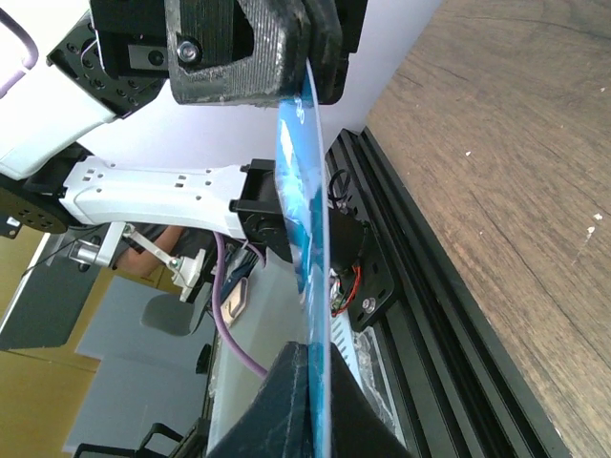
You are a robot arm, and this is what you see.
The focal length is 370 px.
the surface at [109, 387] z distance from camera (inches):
102
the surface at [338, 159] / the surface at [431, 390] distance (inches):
17
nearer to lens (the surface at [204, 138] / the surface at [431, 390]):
surface at [431, 390]
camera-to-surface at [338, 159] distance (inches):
25
